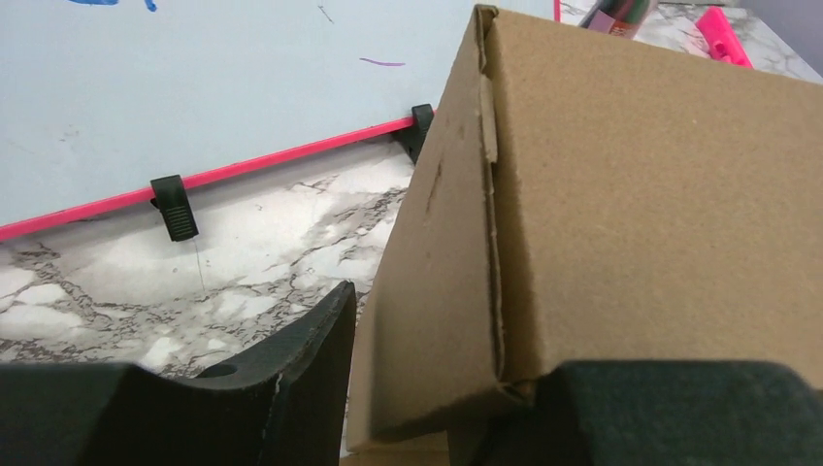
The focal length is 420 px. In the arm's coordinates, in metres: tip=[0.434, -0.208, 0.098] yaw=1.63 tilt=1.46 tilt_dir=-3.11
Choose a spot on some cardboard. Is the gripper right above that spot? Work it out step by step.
Cardboard: pixel (621, 160)
Going straight down, the gripper lands at: (395, 291)
Offset right in the picture ≈ 0.010 m
Offset up in the picture ≈ -0.027 m (as if seen from straight overhead; perspective puts the point's pixel above the landing spot)
Picture right, in the arm's axes = (cos(yaw), sin(yaw)) = (cos(1.63), sin(1.63)) = (-0.059, 0.998)
Picture up, in the arm's axes = (-sin(yaw), cos(yaw)) = (-0.998, -0.059)
Move = offset right × picture right + offset up × picture up = 0.010 × (-0.059, 0.998) + (-0.027) × (-0.998, -0.059) = (0.026, 0.012) m
New position = tip + move = (0.434, -0.208) + (0.026, 0.012) = (0.460, -0.196) m
Length of the move = √(0.026² + 0.012²) = 0.029 m
Lined up (within 0.02 m)? 0.029 ≥ 0.02, so no
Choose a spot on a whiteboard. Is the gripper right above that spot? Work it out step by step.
Whiteboard: pixel (192, 86)
Going straight down, the gripper lands at: (395, 291)
Offset right in the picture ≈ -0.099 m
Offset up in the picture ≈ 0.106 m
Picture right, in the arm's axes = (cos(yaw), sin(yaw)) = (cos(1.63), sin(1.63)) = (-0.059, 0.998)
Picture up, in the arm's axes = (-sin(yaw), cos(yaw)) = (-0.998, -0.059)
Move = offset right × picture right + offset up × picture up = -0.099 × (-0.059, 0.998) + 0.106 × (-0.998, -0.059) = (-0.100, -0.105) m
New position = tip + move = (0.434, -0.208) + (-0.100, -0.105) = (0.334, -0.313) m
Length of the move = √((-0.100)² + (-0.105)²) = 0.145 m
Lined up (within 0.02 m)? 0.145 ≥ 0.02, so no
